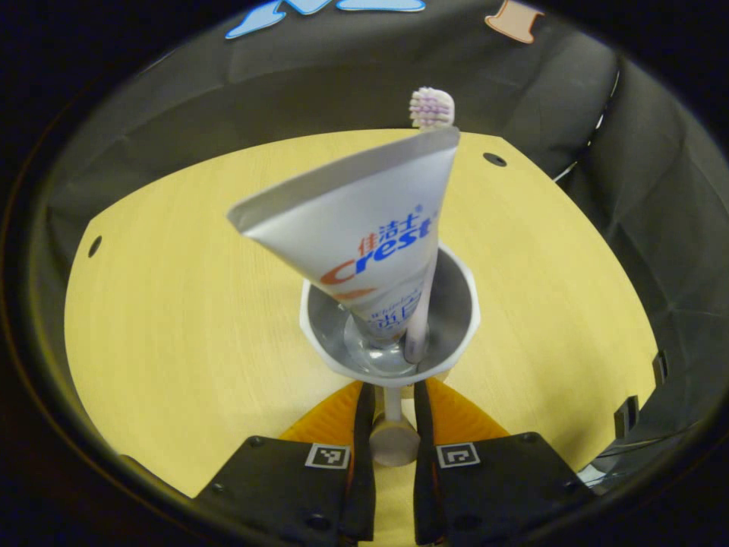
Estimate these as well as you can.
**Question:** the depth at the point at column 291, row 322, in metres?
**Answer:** 0.260 metres.

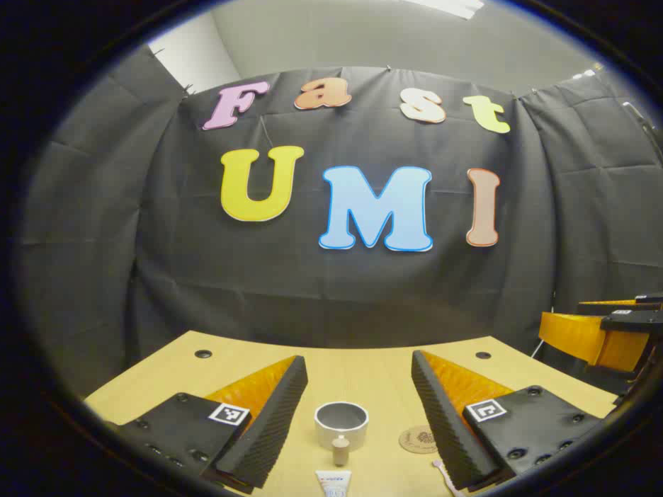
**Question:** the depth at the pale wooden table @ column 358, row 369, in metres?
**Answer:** 0.432 metres.

